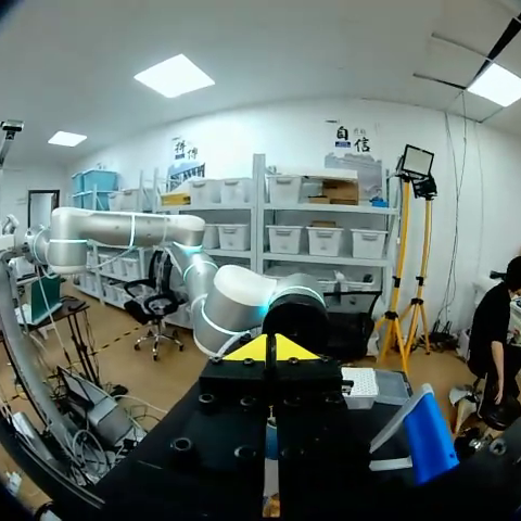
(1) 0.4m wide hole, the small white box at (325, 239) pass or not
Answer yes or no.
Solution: yes
